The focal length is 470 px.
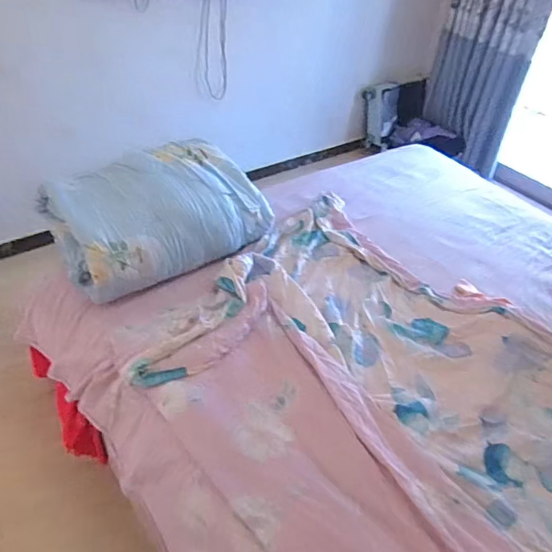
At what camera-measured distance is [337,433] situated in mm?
1060

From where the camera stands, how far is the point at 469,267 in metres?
1.642

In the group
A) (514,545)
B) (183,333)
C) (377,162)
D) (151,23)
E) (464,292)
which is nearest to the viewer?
(514,545)

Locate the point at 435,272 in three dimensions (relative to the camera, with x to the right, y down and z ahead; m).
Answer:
(0.564, -0.012, 1.630)

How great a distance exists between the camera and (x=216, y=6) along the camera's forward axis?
2131 mm

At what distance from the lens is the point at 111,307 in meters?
1.348

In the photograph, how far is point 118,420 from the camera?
3.972ft

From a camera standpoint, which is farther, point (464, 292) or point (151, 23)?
point (151, 23)

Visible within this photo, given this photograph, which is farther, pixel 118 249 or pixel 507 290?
pixel 507 290

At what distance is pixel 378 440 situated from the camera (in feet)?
3.453

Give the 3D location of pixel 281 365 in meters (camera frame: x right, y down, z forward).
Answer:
(0.016, 0.224, 1.207)

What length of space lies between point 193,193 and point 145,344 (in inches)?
17.85

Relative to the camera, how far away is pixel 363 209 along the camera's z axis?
188.4cm

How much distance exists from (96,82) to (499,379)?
1968 millimetres

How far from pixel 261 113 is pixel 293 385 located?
1.886m

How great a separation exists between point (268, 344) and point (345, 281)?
37.4 centimetres

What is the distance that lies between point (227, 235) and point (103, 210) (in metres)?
0.369

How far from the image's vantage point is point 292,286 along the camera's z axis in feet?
4.632

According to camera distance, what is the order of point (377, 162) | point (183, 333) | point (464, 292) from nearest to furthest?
point (183, 333) → point (464, 292) → point (377, 162)

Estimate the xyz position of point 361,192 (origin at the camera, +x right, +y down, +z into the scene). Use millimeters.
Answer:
(370, -359, 1985)

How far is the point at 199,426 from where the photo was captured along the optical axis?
109.0 centimetres

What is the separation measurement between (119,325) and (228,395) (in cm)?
35.1
